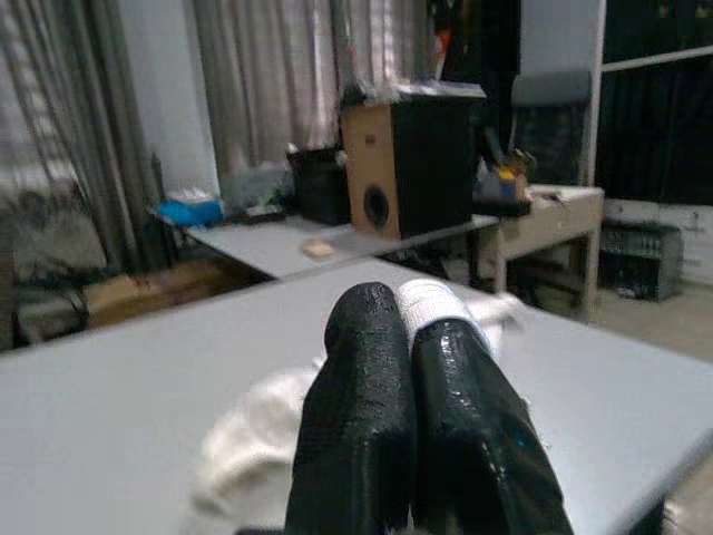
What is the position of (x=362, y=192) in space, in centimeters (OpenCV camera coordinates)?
(1.1, -19.8, 116.7)

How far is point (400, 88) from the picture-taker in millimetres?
1046

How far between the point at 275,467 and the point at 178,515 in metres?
0.093

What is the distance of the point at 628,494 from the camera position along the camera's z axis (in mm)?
350

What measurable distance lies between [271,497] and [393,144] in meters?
0.821

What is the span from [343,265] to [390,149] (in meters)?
0.295

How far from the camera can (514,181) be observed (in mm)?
1246

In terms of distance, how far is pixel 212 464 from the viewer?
36.5cm

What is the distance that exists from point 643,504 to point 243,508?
307mm

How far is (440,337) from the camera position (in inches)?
2.96

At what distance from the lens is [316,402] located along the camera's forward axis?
67mm

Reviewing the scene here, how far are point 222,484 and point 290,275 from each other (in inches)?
23.64

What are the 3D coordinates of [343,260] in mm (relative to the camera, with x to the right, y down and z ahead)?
(-32, -18, 985)

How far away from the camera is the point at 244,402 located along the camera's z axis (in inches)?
16.15

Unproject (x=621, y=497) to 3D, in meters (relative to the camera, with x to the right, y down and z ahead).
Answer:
(0.206, 0.179, 0.348)

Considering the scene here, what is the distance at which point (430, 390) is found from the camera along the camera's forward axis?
0.218ft

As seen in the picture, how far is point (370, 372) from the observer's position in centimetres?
6.6
